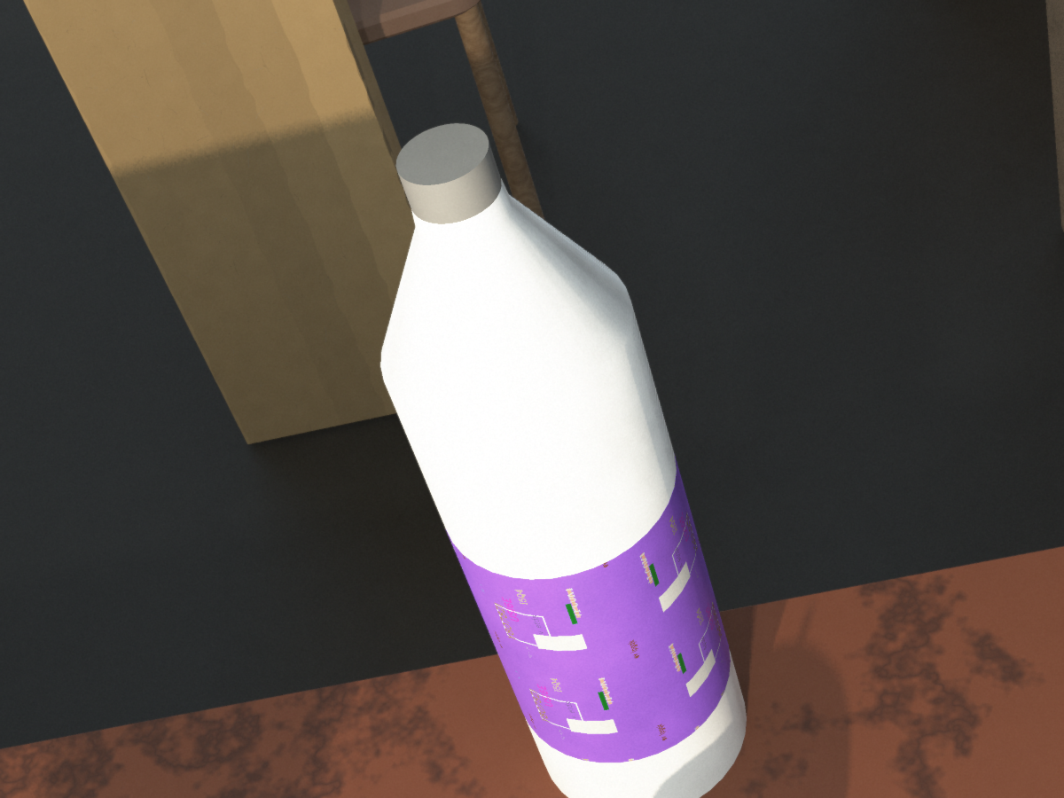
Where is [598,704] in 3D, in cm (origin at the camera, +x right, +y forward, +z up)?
(2.5, 72.7, -11.5)

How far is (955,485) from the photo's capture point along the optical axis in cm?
201.1

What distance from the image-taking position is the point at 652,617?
0.703 meters

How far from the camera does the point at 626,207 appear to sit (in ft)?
8.080

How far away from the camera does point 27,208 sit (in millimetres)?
2793

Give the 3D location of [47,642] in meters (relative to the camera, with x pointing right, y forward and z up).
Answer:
(-0.546, 2.172, -0.274)

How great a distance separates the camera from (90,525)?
2.289 m

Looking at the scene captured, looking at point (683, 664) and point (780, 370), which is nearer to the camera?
point (683, 664)

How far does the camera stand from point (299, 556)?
2170 millimetres

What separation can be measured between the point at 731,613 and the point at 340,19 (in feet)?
3.936

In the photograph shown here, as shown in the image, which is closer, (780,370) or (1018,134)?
(780,370)

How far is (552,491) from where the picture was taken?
0.645 metres

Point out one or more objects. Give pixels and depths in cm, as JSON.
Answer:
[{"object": "bottle", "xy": [558, 483], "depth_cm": 64.3}]

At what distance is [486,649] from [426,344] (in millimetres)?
1415

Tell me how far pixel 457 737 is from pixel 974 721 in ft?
0.716

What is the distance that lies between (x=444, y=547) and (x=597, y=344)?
151.5 cm

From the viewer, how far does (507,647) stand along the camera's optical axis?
724 millimetres

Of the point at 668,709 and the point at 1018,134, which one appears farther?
the point at 1018,134
